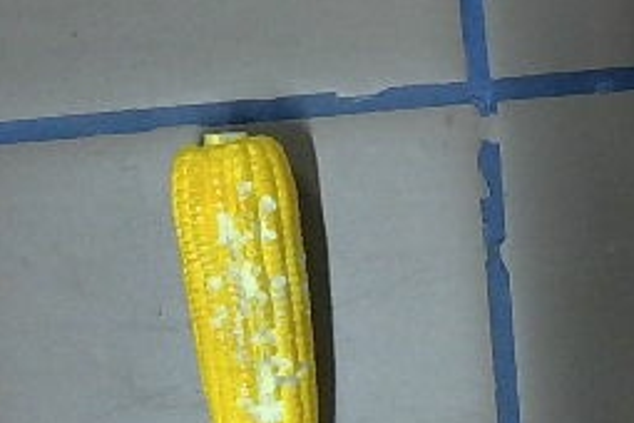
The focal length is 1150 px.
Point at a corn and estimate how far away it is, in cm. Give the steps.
Position in the image: (232, 192)
Endpoints: (197, 352), (310, 338)
Apparent size = √((310 - 197)² + (352 - 338)²) = 114 px
Physical size ≈ 4.6 cm
Distance from the camera = focal length · physical size / apparent size = 1150 · 4.6 / 114 = 46.4 cm
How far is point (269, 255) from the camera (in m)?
0.46
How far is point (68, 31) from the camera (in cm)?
49.6
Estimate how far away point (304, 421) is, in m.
0.48
